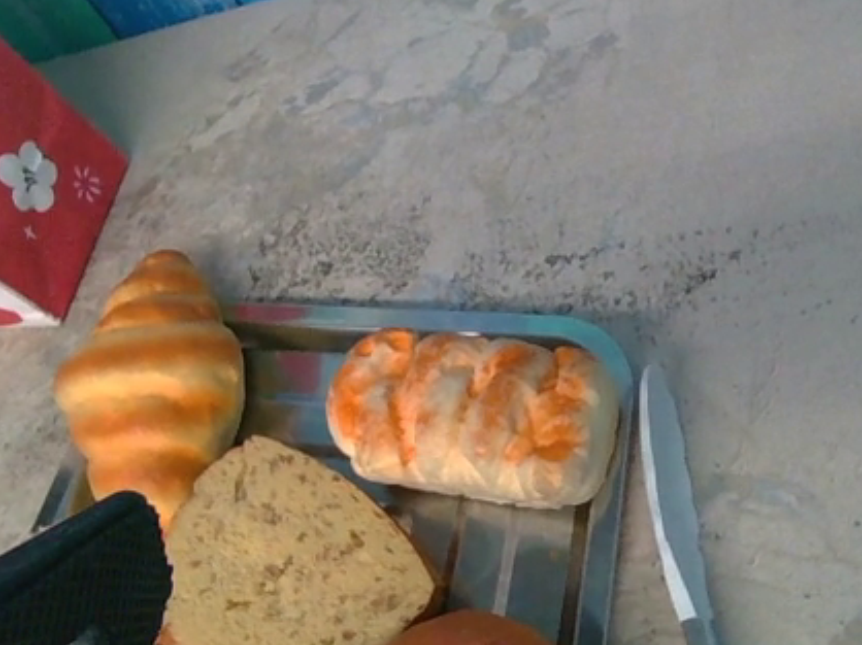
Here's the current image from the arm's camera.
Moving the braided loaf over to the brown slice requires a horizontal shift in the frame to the left.
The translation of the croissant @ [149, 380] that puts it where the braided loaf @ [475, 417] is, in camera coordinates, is 0.140 meters to the right, 0.005 meters down and 0.049 meters back.
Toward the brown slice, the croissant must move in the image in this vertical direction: down.
